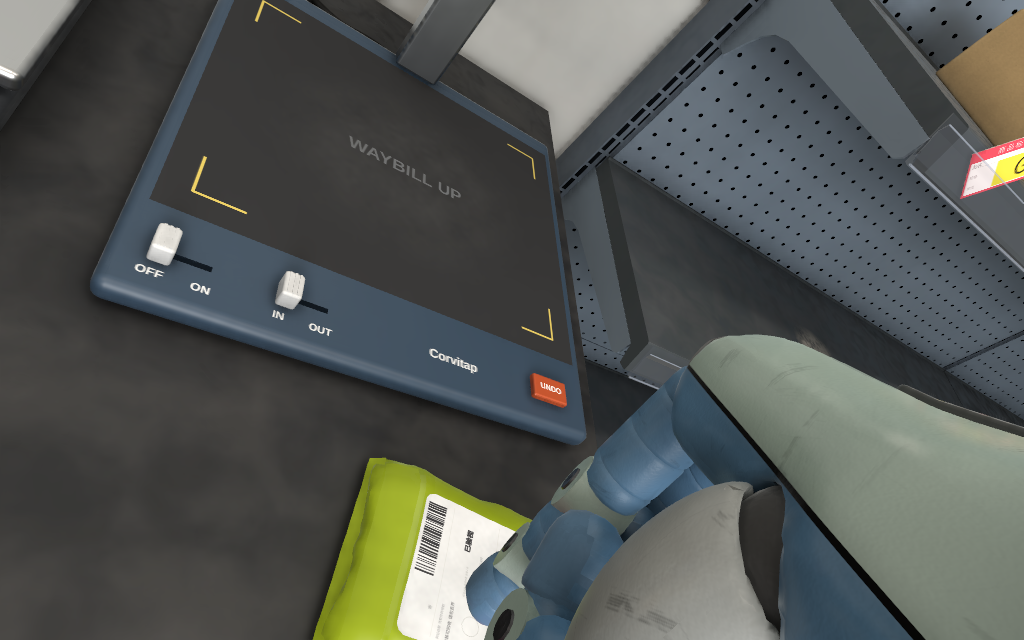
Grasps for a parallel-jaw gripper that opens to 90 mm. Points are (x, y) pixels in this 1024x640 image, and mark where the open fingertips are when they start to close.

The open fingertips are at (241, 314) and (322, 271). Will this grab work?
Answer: Yes

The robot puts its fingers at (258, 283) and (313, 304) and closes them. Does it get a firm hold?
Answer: Yes

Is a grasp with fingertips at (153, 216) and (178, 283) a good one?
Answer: Yes

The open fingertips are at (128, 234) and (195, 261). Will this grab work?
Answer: Yes

